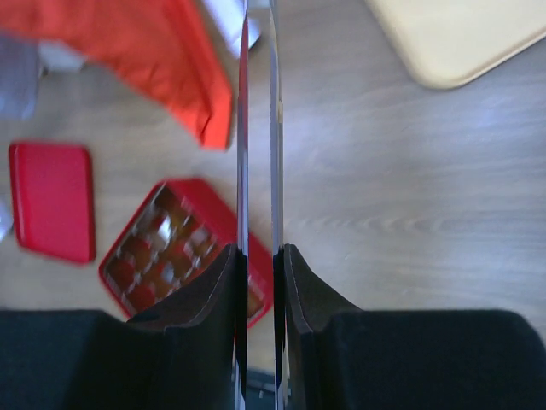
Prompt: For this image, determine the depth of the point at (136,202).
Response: Around 18.1 inches

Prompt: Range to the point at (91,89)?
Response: Around 18.3 inches

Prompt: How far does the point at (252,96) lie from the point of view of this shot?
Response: Around 14.5 inches

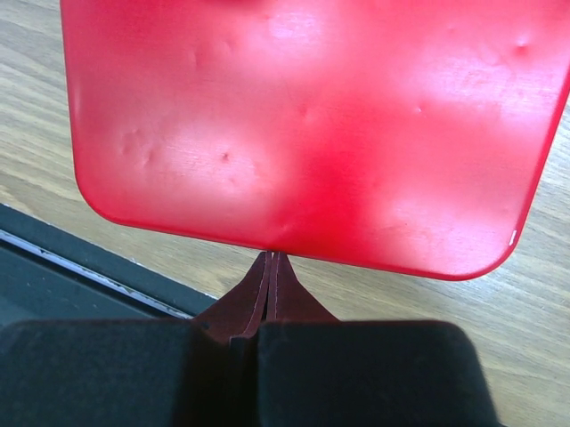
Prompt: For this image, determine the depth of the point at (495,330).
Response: Around 8.0 inches

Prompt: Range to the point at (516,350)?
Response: Around 8.0 inches

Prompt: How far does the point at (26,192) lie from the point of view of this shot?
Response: Around 9.3 inches

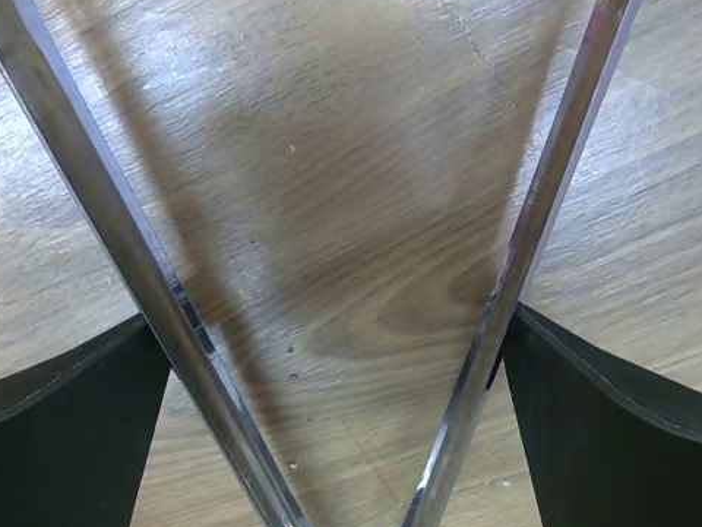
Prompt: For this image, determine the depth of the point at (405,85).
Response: Around 5.2 inches

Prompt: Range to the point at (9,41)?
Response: Around 5.1 inches

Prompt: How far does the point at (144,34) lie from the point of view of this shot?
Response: Around 5.1 inches

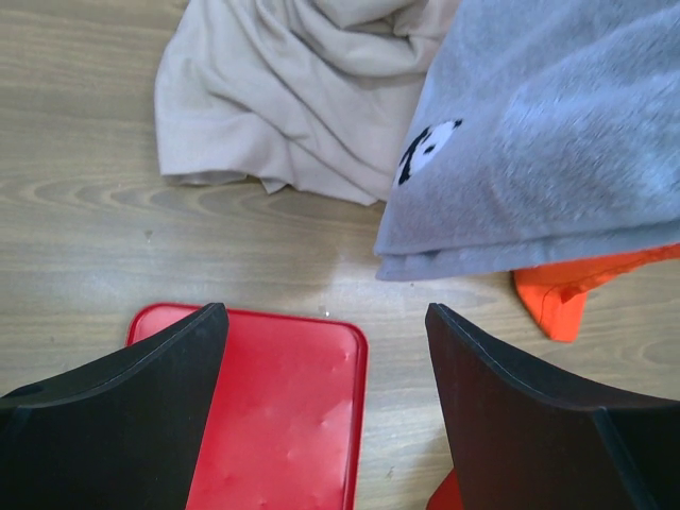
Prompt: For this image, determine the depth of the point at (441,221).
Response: Around 7.8 inches

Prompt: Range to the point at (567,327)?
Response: Around 16.6 inches

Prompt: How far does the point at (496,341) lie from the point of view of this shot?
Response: Around 4.1 inches

